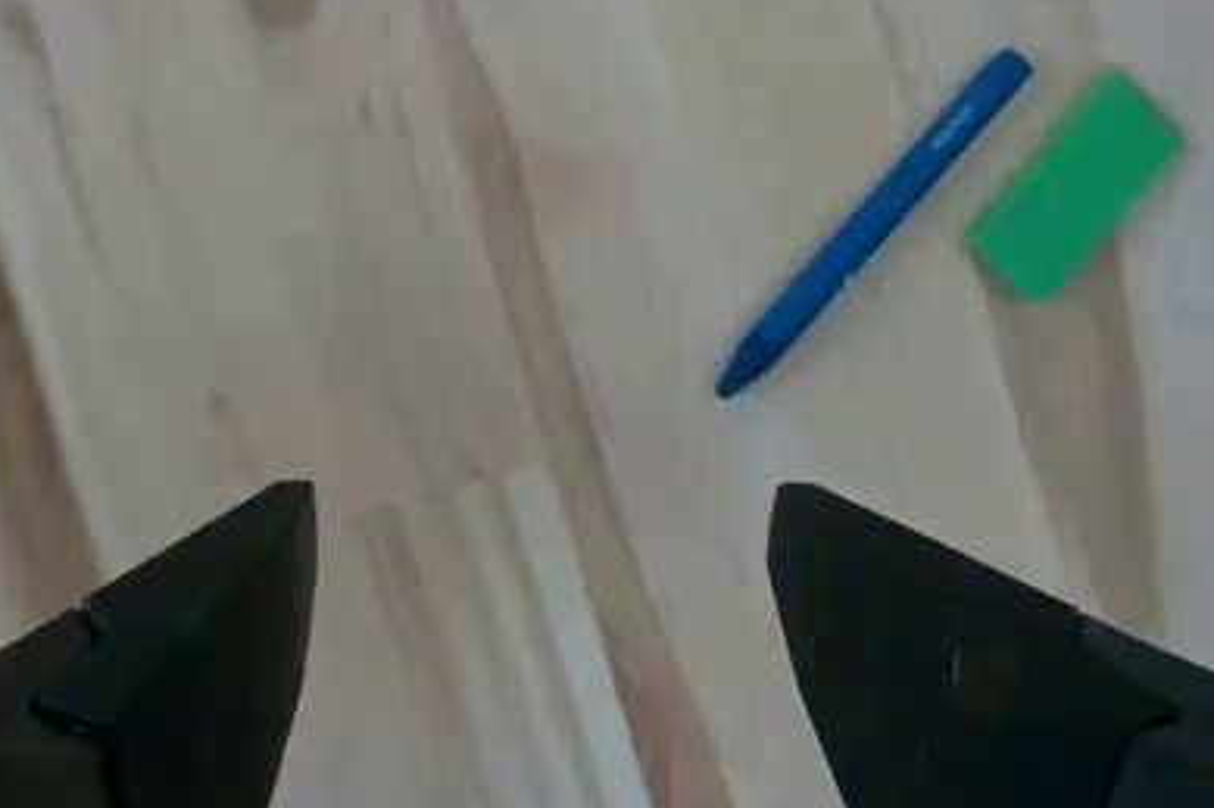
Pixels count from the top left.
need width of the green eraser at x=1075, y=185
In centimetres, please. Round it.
2 cm
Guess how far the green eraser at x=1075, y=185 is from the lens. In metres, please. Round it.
0.20 m
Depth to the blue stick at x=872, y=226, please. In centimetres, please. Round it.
20 cm
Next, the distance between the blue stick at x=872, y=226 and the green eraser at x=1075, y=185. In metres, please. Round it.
0.04 m
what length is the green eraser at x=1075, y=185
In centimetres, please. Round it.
5 cm
